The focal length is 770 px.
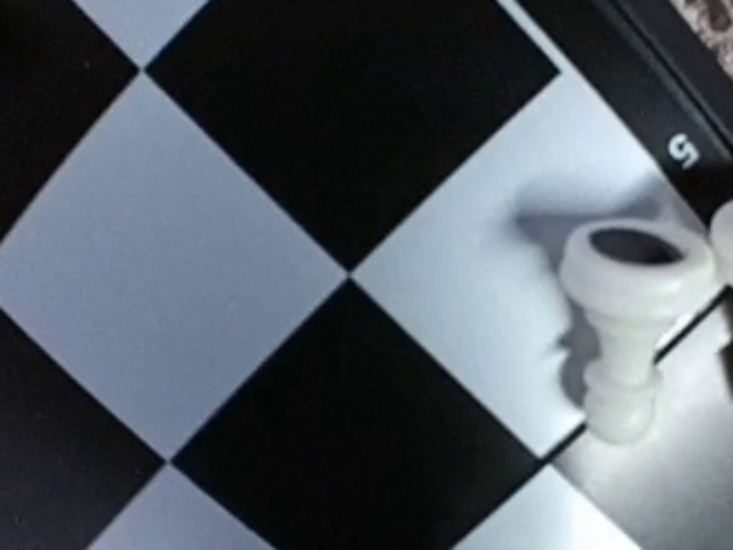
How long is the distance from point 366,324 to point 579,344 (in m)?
0.024

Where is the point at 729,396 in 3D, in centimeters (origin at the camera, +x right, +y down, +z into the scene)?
(4.5, 1.5, 8.7)

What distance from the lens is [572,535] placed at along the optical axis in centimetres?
9.1

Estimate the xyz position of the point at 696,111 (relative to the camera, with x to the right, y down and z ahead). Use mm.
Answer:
(36, -19, 79)

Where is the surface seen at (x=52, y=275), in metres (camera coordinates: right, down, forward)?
(-0.036, 0.000, 0.083)

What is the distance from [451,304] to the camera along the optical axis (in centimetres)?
8.4

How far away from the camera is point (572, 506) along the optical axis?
9.0 centimetres

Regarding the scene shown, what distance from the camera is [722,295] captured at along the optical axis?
0.083 m

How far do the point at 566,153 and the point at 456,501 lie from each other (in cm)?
4.3

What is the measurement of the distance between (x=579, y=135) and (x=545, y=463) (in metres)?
0.039

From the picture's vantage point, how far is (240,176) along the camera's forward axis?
0.081 metres

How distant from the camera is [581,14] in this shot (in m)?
0.077

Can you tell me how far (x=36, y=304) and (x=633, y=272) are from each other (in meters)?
0.065

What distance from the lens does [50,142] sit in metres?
0.080

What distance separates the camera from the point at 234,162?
0.264ft

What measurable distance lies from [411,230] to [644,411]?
3.2cm

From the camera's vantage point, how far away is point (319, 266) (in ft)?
0.273

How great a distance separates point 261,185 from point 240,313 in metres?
0.014
